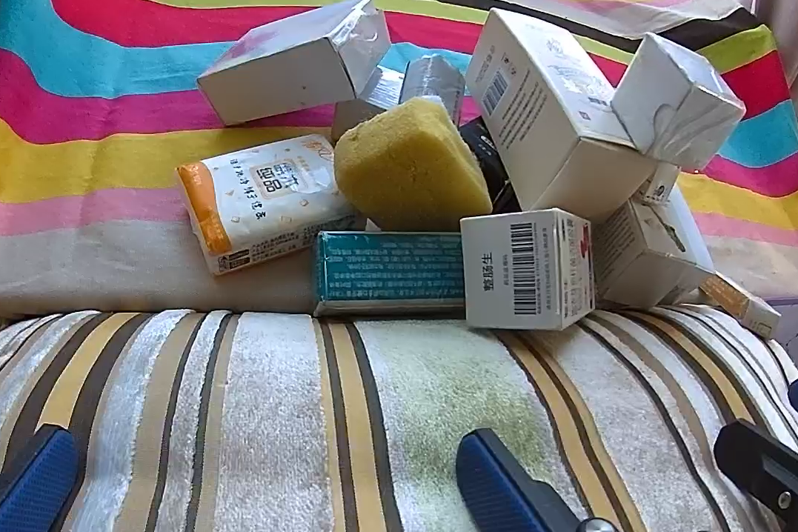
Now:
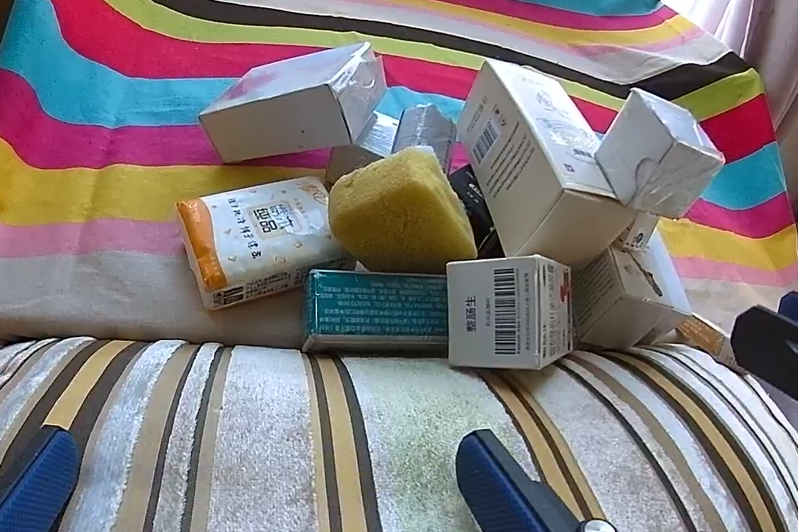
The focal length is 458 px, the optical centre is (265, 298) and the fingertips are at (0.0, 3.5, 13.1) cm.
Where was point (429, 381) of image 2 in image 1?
[446, 348]
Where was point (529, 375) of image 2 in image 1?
[551, 336]
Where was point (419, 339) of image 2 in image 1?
[435, 302]
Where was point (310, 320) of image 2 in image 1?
[320, 285]
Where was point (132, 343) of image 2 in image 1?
[135, 315]
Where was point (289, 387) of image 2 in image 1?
[298, 357]
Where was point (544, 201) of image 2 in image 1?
[559, 151]
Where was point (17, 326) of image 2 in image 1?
[21, 304]
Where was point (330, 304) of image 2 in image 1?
[340, 268]
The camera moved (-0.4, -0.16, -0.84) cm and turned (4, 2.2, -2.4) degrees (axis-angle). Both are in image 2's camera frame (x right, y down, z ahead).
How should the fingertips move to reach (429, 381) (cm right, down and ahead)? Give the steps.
Same point in image 1: (446, 348)
Lens distortion: small
Without the rotation = (446, 348) rotated by (-4, -2.2, 2.4) degrees = (425, 387)
Shift in y = 387 - 381 = 6 px, too small to triangulate
Depth ≈ 15.1 cm
Right of the camera ≈ 5.7 cm
Down from the camera ≈ 2.9 cm
From the fingertips = (right, down, depth) - fingertips = (5.7, 2.9, 15.1) - (0.0, 3.5, 13.1) = (5.7, -0.6, 2.0) cm
Between the fingers? no
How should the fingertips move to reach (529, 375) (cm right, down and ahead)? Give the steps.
Same point in image 1: (551, 336)
Lens distortion: too large to triangulate
Depth ≈ 15.5 cm
Right of the camera ≈ 10.3 cm
Down from the camera ≈ 3.0 cm
From the fingertips = (right, down, depth) - fingertips = (10.3, 3.0, 15.5) - (0.0, 3.5, 13.1) = (10.3, -0.5, 2.4) cm
Between the fingers? no
